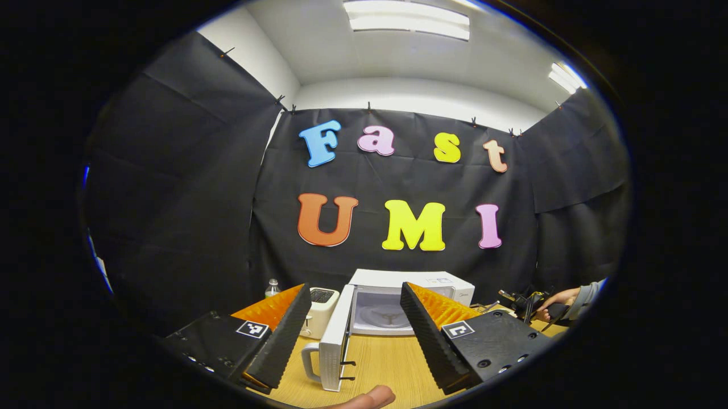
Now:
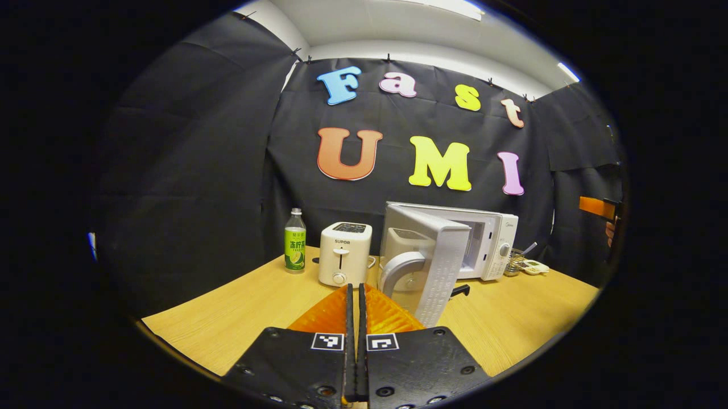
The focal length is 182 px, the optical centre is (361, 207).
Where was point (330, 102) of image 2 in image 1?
[310, 164]
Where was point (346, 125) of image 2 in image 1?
[324, 190]
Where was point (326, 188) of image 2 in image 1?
[306, 252]
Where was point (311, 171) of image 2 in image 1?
[293, 236]
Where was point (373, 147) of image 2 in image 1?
[349, 214]
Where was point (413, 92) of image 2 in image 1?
[390, 149]
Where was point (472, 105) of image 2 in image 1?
[452, 156]
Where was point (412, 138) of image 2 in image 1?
[387, 203]
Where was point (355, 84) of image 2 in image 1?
[334, 142]
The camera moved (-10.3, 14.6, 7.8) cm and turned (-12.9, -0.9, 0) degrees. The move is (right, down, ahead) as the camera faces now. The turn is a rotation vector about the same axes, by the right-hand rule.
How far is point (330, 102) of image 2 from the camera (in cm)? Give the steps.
Same point in image 1: (310, 164)
Lens distortion: too large to triangulate
Depth: about 78.4 cm
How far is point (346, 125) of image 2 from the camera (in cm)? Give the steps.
Same point in image 1: (324, 190)
Lens distortion: too large to triangulate
Depth: about 79.2 cm
